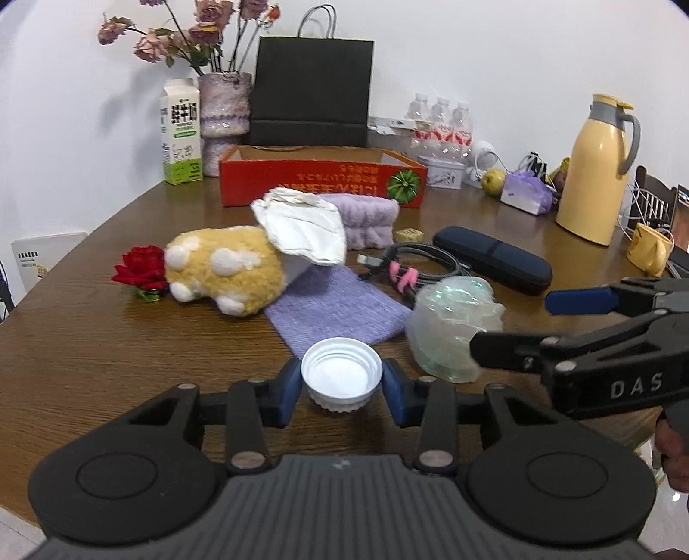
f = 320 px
(1) Is it the table seen at (86, 345) or the white bottle cap seen at (341, 375) that's farther from the camera?
Solution: The table.
(2) From where this photo was taken, how far away is the black paper bag seen at (312, 91)?
Solution: 590 millimetres.
(3) Where along the depth axis is the yellow plush toy seen at (224, 272), counting from the camera?
Solution: 197 millimetres.
(4) The purple cloth seen at (336, 308) to the red cardboard box seen at (321, 181), how far?
Solution: 282 millimetres.
(5) depth check: the red cardboard box seen at (321, 181) vs the purple cloth seen at (336, 308), which is farther
Solution: The red cardboard box.
(6) depth check: the white crumpled pouch seen at (302, 231) beyond the spot at pixel (505, 140)? Write 1 for yes and 0 for no.
Solution: 0
(7) What's the 3D distance the spot at pixel (485, 356) to the black paper bag seen at (312, 91)?
Solution: 646 millimetres.
